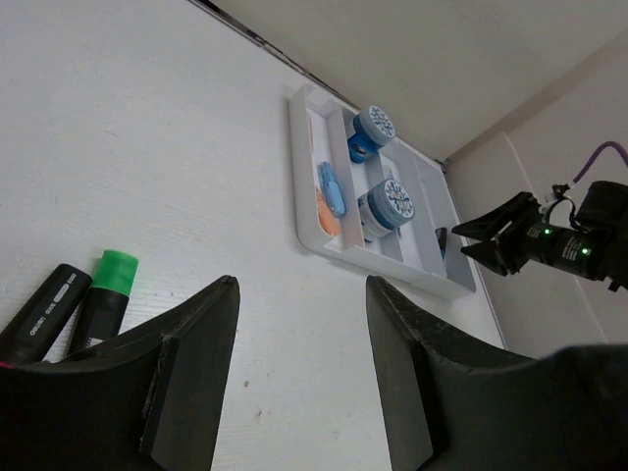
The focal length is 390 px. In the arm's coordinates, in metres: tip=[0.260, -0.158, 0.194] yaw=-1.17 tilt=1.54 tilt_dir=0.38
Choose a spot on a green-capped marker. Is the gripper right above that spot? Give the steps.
Green-capped marker: at (108, 294)
Spot straight below the gripper: (127, 390)
Gap right in the picture ≈ -0.035 m
Gap up in the picture ≈ 0.055 m
Picture right, in the arm's axes = (cos(yaw), sin(yaw)) = (cos(-1.17), sin(-1.17)) = (0.390, -0.921)
Picture up, in the arm's axes = (-sin(yaw), cos(yaw)) = (0.921, 0.390)
Move = gap right * picture right + gap up * picture up = -0.035 * (0.390, -0.921) + 0.055 * (0.921, 0.390) = (0.037, 0.054) m
Target = tip + move = (0.260, -0.158) + (0.037, 0.054) = (0.297, -0.104) m
Length of the move = sqrt(0.037^2 + 0.054^2) = 0.065 m
Lined up (within 0.02 m)? 0.065 >= 0.02, so no
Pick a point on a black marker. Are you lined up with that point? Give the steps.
Black marker: at (44, 304)
Spot straight below the gripper: (127, 390)
Gap right in the picture ≈ -0.068 m
Gap up in the picture ≈ 0.036 m
Picture right, in the arm's axes = (cos(yaw), sin(yaw)) = (cos(-1.17), sin(-1.17)) = (0.390, -0.921)
Picture up, in the arm's axes = (-sin(yaw), cos(yaw)) = (0.921, 0.390)
Move = gap right * picture right + gap up * picture up = -0.068 * (0.390, -0.921) + 0.036 * (0.921, 0.390) = (0.007, 0.077) m
Target = tip + move = (0.260, -0.158) + (0.007, 0.077) = (0.267, -0.081) m
Length of the move = sqrt(0.007^2 + 0.077^2) = 0.077 m
Lined up (within 0.02 m)? 0.077 >= 0.02, so no
